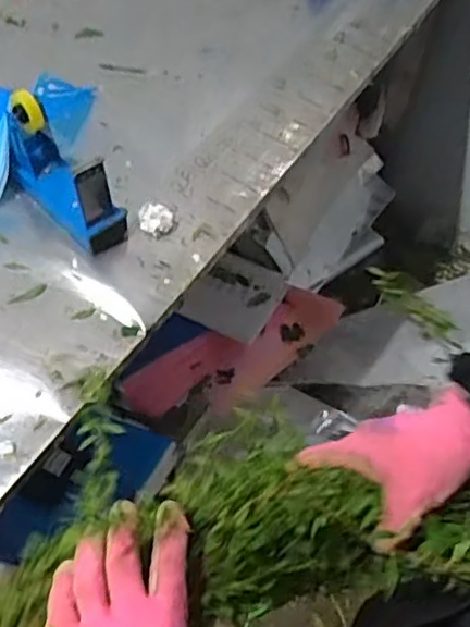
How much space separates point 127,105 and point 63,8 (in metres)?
0.251

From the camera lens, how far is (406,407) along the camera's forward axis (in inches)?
66.45

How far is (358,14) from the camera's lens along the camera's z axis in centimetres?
116.8

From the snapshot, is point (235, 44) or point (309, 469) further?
point (235, 44)

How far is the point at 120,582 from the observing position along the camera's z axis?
0.402 metres

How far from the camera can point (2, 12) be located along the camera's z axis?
1102mm

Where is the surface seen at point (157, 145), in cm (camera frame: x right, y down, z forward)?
(-11.0, -23.6, 97.4)

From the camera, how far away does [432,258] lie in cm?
197.9

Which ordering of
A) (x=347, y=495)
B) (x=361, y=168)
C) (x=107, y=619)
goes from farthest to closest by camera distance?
1. (x=361, y=168)
2. (x=347, y=495)
3. (x=107, y=619)

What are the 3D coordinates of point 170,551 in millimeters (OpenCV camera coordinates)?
(-40, 145, 418)

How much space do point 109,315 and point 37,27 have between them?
52.8 cm

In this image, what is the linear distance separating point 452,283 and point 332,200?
0.458 m

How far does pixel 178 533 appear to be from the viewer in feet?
1.390

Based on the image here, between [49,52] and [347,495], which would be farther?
[49,52]

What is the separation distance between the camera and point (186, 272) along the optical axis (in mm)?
873

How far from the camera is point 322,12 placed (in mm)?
1163

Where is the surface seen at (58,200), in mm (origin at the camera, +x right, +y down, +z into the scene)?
(-234, -148, 905)

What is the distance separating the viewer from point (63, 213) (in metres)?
0.898

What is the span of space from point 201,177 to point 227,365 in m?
0.600

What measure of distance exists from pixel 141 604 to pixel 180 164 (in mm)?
668

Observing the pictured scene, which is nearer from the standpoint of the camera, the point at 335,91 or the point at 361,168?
the point at 335,91

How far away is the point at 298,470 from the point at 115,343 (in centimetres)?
37.1

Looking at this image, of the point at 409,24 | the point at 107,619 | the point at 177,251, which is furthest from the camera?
the point at 409,24
